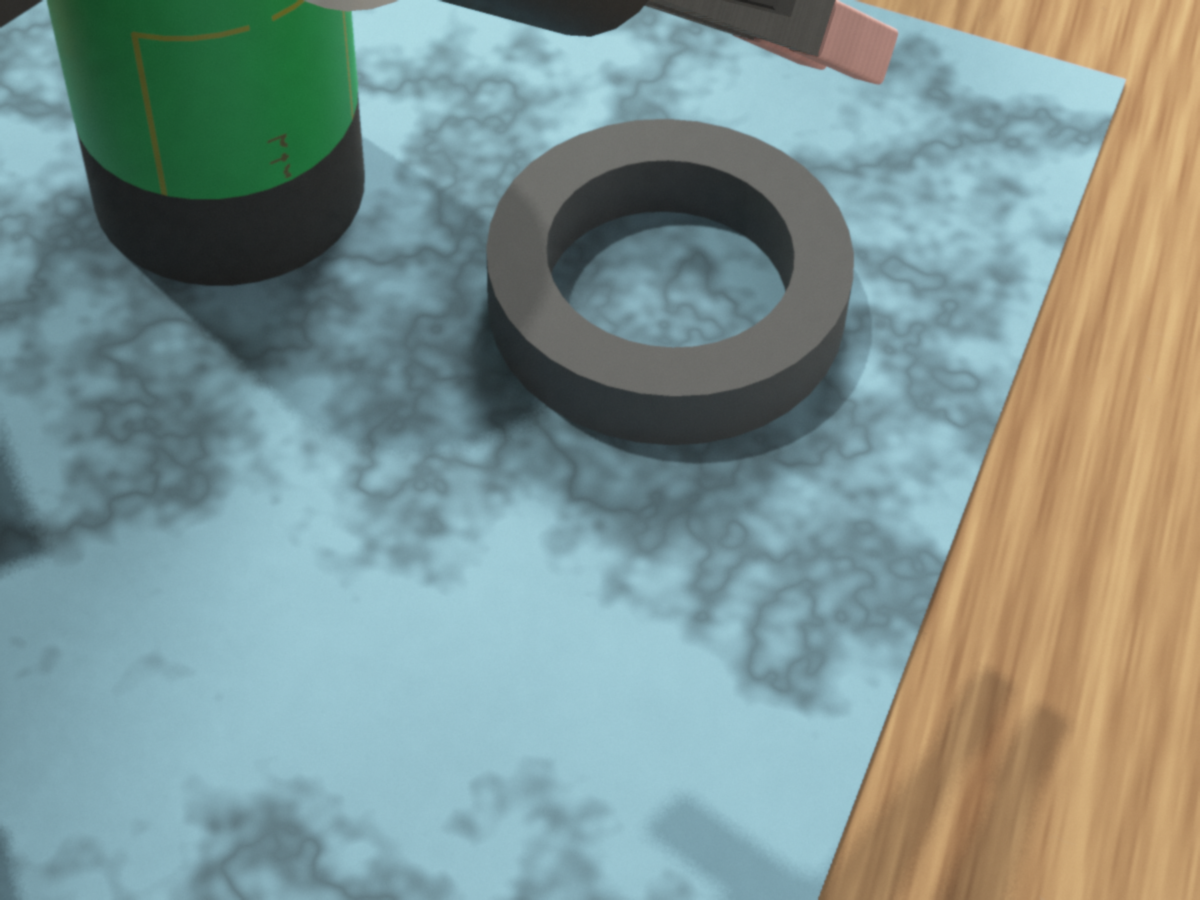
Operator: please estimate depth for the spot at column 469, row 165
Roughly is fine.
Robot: Around 74 cm
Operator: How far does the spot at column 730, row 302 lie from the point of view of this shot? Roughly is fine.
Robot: Around 71 cm
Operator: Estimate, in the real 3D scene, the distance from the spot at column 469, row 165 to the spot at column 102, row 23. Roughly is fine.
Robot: Around 15 cm
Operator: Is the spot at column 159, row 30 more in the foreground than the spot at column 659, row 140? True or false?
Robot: True
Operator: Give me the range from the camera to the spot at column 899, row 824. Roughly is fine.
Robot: Around 60 cm
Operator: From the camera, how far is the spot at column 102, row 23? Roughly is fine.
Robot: Around 62 cm
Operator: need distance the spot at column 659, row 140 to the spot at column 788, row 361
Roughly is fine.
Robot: Around 10 cm
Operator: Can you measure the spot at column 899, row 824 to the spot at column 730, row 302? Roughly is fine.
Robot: Around 18 cm
